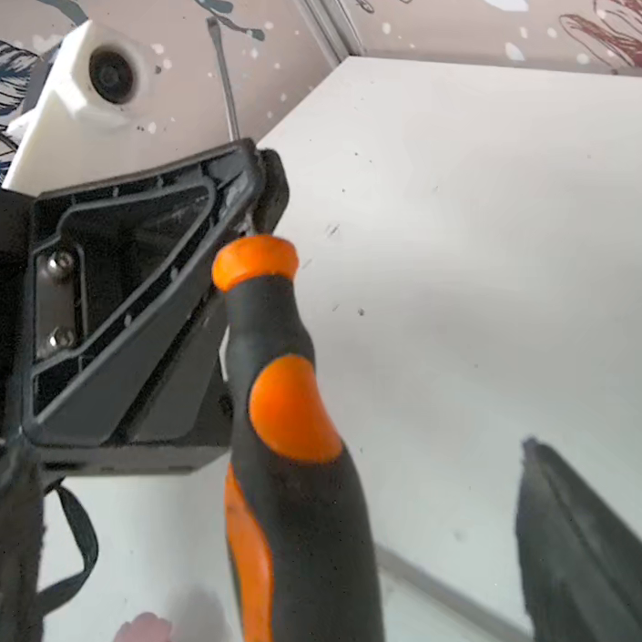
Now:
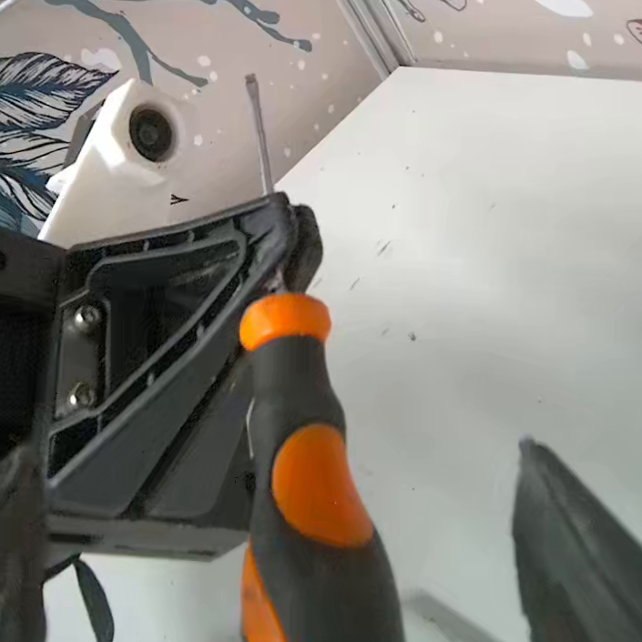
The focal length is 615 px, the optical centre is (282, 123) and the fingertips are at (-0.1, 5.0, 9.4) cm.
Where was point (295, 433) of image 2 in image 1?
[269, 364]
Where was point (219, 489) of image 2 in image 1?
[198, 412]
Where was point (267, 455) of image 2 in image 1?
[244, 386]
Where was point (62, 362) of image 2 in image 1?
[38, 307]
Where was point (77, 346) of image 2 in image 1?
[52, 291]
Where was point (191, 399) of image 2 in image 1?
[167, 336]
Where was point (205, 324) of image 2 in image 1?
[178, 267]
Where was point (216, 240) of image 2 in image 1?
[184, 186]
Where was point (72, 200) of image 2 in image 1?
[35, 147]
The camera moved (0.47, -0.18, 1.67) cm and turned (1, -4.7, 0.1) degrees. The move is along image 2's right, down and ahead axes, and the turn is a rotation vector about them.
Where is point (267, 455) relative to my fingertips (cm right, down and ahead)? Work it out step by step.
Same point in image 1: (244, 386)
Lens distortion: small
With the camera's turn undone = (244, 386) rotated by (-1, 4.7, -0.1) degrees = (295, 398)
Disparity in y = 398 - 455 = -57 px
Pixels from centre = 398 - 123 = 275 px
Depth = (focal length × move down - pixels from centre × move ahead) / disparity = (615 × (-0.18) - 275 × 1.67) / (-57) = (-110.7 - 459.25) / (-57) = -569.95 / (-57) = 10.0 cm
Right of the camera ≈ -0.2 cm
Down from the camera ≈ 5.1 cm
Offset = (right, down, depth) - fingertips = (-0.2, 5.1, 10.0) - (-0.1, 5.0, 9.4) = (-0.1, 0.1, 0.6) cm
Is that point where the fingertips would close? yes
